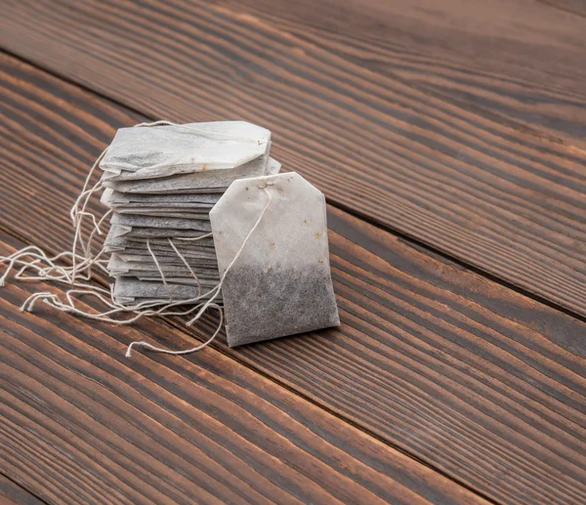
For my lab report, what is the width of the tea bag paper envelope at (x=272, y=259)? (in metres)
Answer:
0.042m.
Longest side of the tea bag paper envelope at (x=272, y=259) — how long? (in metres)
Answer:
0.061m.
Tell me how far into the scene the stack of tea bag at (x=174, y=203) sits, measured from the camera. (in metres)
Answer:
0.471m.
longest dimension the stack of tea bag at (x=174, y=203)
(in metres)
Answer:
0.077m.
